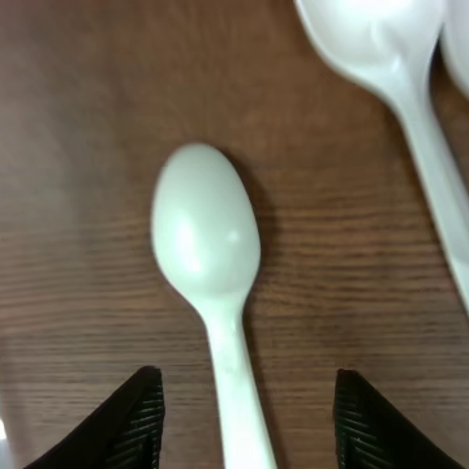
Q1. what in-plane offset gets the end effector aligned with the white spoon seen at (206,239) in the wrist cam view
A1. left: 1.2 cm / up: 1.7 cm

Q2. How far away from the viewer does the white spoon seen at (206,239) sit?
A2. 12.7 cm

